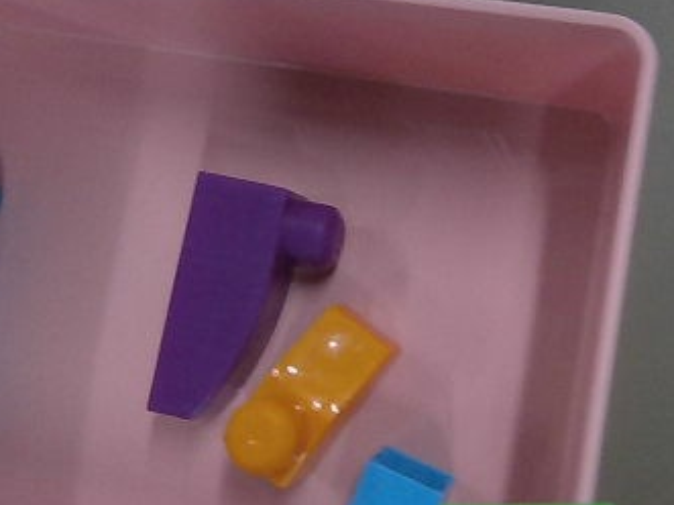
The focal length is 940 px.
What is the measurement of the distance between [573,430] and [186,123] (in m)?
0.210

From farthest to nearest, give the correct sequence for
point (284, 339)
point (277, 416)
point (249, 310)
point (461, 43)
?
point (284, 339) > point (249, 310) > point (277, 416) > point (461, 43)

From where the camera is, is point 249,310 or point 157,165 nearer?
point 249,310

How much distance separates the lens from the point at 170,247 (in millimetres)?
419

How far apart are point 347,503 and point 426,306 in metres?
0.086

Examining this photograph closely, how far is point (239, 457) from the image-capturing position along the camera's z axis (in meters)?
0.355

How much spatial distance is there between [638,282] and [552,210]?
4.4 centimetres

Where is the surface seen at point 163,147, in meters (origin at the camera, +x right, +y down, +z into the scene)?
(-0.075, -0.046, 0.423)

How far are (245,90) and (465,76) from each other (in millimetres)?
103

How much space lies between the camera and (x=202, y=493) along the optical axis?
1.338 ft

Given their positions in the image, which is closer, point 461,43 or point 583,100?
point 461,43

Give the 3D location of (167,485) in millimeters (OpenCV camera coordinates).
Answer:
(-70, 97, 412)

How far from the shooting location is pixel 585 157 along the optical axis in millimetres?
371

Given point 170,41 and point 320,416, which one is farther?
point 170,41

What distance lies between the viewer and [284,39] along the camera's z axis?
37.0cm

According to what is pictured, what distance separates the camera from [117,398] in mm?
422

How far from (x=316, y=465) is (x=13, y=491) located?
0.136 metres

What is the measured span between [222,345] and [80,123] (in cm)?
13.1

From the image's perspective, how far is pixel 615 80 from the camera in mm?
316

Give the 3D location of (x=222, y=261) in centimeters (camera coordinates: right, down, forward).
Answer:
(-4.4, 0.3, 37.7)

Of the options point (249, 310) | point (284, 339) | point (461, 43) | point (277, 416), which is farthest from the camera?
point (284, 339)

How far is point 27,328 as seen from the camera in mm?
436

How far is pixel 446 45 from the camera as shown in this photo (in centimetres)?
32.8
